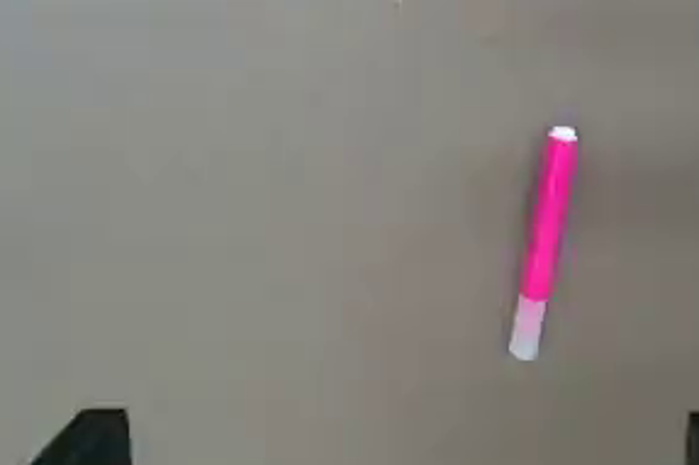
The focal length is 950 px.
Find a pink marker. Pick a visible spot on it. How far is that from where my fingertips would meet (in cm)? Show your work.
Where the fingertips would meet: pixel (414, 427), depth ≈ 15.6 cm
Pink marker: pixel (561, 154), depth ≈ 50.9 cm
Ahead = object depth − fingertip depth = 50.9 − 15.6 = 35.3 cm
Right of the fingertips ≈ 6.0 cm
Down from the fingertips ≈ -3.3 cm
Distance = √(ahead² + right² + down²) = √(35.3² + 6.0² + (-3.3)²) = 36.0 cm
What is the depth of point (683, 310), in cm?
53.6
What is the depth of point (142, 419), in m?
0.543
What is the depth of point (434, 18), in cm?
50.8
